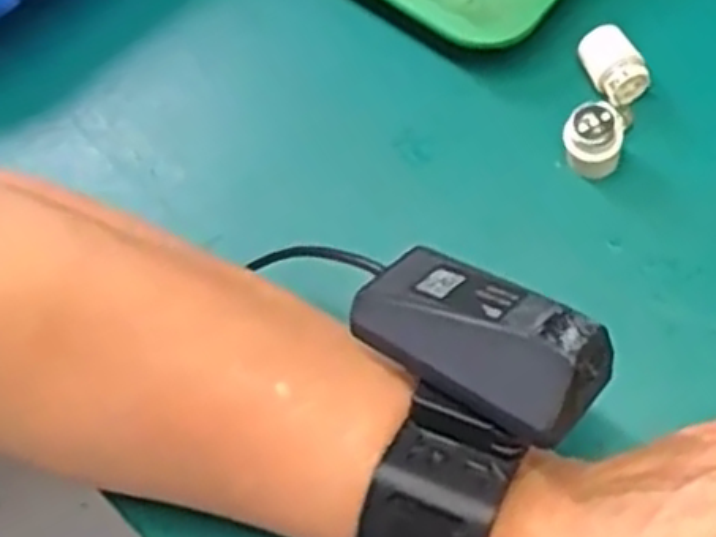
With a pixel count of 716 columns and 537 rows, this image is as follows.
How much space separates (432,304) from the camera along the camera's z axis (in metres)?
0.264

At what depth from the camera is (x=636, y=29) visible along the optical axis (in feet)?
1.208

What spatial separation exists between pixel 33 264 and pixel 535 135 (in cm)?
17.3

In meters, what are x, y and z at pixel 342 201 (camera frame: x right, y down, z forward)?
(-0.003, -0.026, 0.370)

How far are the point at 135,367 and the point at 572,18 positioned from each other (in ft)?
0.685

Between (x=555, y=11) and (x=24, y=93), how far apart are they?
21.5cm

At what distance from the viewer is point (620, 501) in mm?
250

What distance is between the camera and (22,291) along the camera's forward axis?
28.8 cm

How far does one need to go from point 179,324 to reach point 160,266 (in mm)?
21

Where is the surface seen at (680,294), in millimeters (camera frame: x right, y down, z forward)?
(115, 10, 328)

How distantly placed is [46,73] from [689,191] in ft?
0.868

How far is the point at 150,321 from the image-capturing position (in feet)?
0.948

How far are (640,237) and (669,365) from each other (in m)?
0.047

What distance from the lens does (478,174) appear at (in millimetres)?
365

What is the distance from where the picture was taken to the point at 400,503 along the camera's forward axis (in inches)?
10.44

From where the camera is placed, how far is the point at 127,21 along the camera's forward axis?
428 mm

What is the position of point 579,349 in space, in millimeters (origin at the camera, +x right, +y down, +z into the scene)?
(56, 21, 237)

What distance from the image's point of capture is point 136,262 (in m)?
0.299
